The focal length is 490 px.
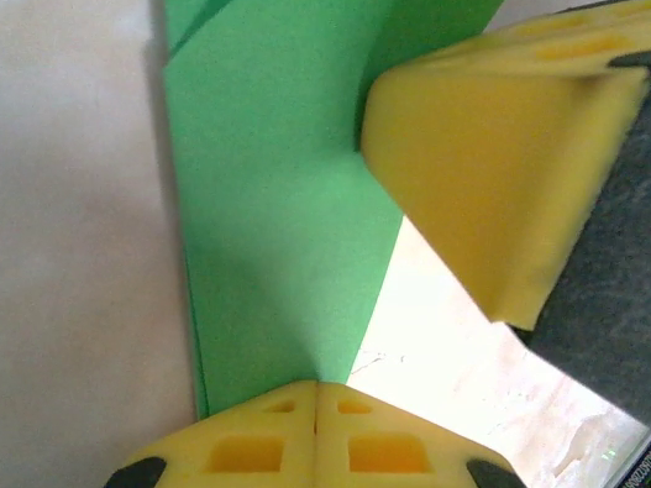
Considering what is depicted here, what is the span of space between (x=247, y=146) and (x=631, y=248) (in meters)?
0.048

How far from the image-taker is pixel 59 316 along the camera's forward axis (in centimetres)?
5.9

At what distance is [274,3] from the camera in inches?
2.48

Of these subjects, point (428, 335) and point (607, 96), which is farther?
point (428, 335)

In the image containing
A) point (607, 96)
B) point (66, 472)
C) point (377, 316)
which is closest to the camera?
point (607, 96)

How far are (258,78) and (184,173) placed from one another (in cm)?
1.6

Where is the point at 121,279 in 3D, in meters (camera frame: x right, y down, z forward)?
(-0.027, 0.005, 0.063)

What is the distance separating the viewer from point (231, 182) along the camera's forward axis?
6.8cm

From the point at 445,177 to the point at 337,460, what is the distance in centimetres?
4.0

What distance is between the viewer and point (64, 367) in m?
0.062

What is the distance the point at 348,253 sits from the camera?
0.287ft

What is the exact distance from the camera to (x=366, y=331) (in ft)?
0.328

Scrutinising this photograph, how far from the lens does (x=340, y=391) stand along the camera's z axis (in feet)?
0.287

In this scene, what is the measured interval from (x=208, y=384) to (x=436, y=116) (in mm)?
53

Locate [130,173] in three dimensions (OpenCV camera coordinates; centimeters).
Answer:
(-2.4, -0.9, 5.9)

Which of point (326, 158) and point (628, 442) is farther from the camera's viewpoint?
point (628, 442)

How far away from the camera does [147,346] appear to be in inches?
2.71
